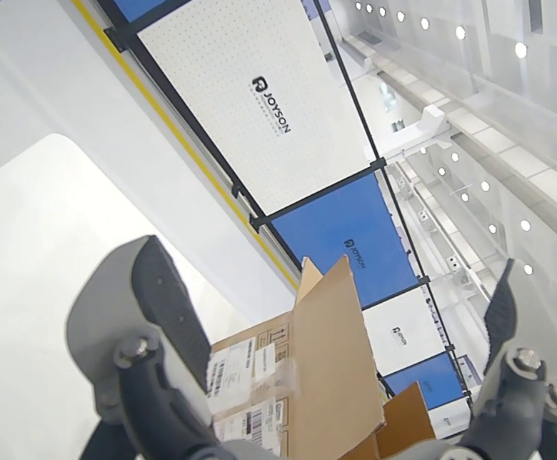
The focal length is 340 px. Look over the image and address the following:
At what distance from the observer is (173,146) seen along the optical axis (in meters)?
2.249

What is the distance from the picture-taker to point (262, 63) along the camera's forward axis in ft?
7.291

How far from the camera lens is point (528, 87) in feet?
27.183

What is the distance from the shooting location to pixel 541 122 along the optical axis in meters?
8.158

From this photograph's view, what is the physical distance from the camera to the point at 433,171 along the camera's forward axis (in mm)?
11818

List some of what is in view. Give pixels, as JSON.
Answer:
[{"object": "box", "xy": [328, 356]}]

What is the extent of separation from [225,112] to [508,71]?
33.114 feet

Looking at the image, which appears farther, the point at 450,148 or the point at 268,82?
the point at 450,148

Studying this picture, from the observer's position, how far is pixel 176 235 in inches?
73.25

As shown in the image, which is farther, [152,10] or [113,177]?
[152,10]

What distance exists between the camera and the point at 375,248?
3043 mm

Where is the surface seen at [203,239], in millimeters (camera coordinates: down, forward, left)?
(58, 2085, 431)

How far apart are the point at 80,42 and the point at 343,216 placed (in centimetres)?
199.6

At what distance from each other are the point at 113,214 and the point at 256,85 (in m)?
2.005

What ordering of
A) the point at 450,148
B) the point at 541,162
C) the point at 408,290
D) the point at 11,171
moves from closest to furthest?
the point at 11,171, the point at 408,290, the point at 541,162, the point at 450,148

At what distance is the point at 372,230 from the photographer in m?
2.931

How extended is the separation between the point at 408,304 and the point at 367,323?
0.492 m

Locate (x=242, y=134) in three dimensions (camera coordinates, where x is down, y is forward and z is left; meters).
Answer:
(-0.665, 2.480, 0.243)
